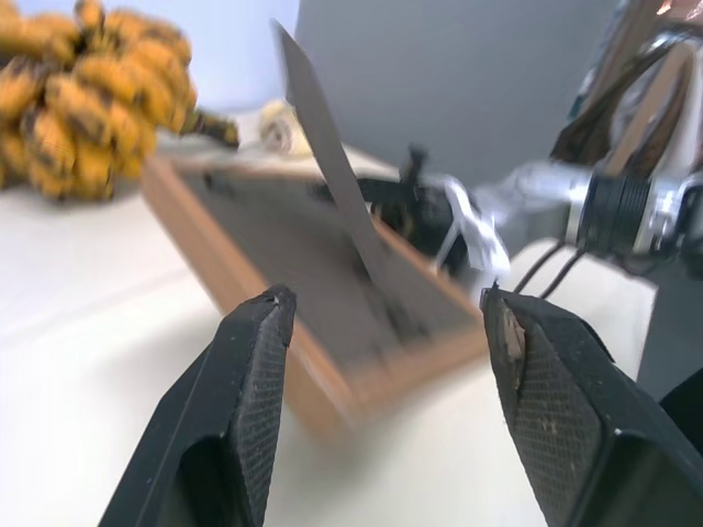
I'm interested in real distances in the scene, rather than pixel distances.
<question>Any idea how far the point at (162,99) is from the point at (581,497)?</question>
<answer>53.4 cm.</answer>
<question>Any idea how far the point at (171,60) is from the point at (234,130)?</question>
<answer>18.7 cm.</answer>
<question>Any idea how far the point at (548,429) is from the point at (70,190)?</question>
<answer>51.1 cm.</answer>
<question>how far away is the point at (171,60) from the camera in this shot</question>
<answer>48.7 cm.</answer>
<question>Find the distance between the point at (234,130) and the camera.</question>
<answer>67.1 cm.</answer>
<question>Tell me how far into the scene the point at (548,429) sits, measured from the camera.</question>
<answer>7.1 cm.</answer>
